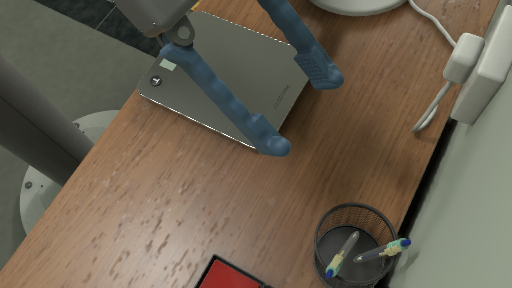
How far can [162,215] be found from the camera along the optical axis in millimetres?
583

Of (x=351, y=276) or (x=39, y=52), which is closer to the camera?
(x=351, y=276)

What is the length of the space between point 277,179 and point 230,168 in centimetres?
6.5

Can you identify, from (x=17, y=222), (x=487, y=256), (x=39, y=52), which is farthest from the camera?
(x=39, y=52)

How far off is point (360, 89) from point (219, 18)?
24.0 cm

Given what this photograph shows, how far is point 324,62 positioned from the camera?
0.375 m

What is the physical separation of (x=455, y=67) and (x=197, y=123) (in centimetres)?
33.4

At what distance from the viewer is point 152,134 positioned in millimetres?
635

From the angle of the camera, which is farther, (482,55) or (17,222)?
(17,222)

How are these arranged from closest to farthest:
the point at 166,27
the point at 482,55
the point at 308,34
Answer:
the point at 166,27 < the point at 308,34 < the point at 482,55

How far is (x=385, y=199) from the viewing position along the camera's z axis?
1.844 ft

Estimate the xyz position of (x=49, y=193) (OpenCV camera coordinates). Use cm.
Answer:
(-61.9, 14.8, 134.6)

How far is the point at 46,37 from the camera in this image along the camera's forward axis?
1790 millimetres

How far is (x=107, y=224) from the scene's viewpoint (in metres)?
0.586

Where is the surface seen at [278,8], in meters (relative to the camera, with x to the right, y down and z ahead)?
(0.018, -0.107, 0.355)

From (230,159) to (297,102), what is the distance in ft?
0.410

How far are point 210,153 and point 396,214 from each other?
0.254 metres

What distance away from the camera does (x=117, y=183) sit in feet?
1.998

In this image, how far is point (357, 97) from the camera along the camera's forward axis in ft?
2.055

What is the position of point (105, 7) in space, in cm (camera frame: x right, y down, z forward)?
(-61.1, -55.4, 182.4)

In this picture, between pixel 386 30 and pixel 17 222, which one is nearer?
pixel 386 30

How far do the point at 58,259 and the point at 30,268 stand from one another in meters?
0.037

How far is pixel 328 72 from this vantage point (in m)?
0.377
